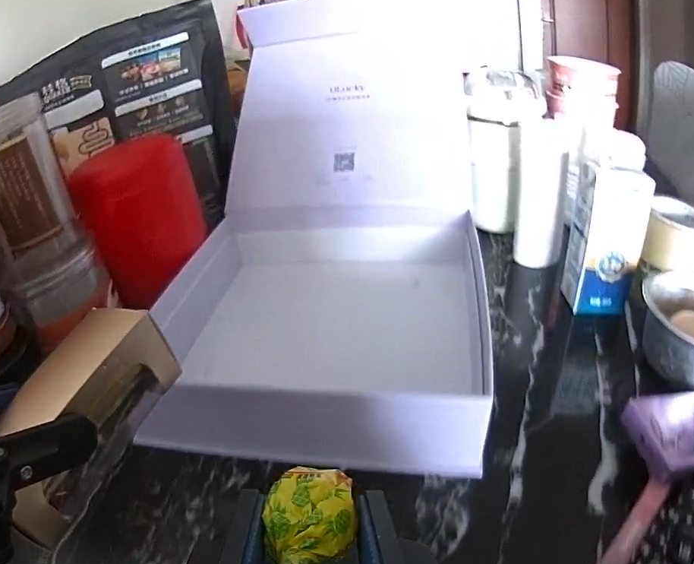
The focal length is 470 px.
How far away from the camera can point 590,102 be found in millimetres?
450

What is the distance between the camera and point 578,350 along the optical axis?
0.313 metres

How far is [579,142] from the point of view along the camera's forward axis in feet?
1.517

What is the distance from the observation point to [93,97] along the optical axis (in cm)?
38.4

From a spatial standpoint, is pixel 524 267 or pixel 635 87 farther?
pixel 635 87

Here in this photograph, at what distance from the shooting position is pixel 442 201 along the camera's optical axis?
0.393 meters

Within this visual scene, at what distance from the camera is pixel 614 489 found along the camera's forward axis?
21.4 cm

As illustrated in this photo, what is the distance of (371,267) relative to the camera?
1.390 ft

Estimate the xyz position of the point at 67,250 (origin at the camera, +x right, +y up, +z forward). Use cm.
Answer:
(-19.6, 3.1, 29.0)

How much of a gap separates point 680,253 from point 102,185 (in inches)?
20.34

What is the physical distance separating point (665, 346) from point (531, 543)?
164 mm

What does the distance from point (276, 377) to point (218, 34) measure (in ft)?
1.099

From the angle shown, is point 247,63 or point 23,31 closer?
point 23,31

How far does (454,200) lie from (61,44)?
47.9 centimetres

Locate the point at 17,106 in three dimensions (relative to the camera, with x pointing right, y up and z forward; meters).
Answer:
(-0.210, 0.130, 0.239)

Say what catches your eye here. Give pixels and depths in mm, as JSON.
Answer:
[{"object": "black marble table", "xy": [534, 470], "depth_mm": 234}, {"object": "gold box", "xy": [94, 364], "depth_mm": 159}, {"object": "white box", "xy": [322, 425], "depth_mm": 235}, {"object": "yellow-green wrapped lollipop", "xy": [307, 520], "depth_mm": 97}]

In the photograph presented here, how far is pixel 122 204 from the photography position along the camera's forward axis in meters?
0.323
